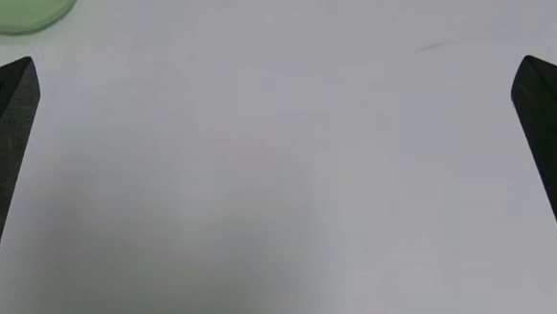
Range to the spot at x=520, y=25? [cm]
about 35.9 centimeters
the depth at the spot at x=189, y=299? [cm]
about 28.6 centimeters
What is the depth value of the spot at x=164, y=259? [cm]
about 29.2 centimeters
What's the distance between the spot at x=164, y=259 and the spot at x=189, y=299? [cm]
about 2.2 centimeters
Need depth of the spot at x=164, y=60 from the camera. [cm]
about 33.2 centimeters
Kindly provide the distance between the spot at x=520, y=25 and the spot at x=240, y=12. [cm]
about 15.8 centimeters
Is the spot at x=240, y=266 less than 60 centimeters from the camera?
yes
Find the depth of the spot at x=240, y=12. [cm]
about 34.8 centimeters
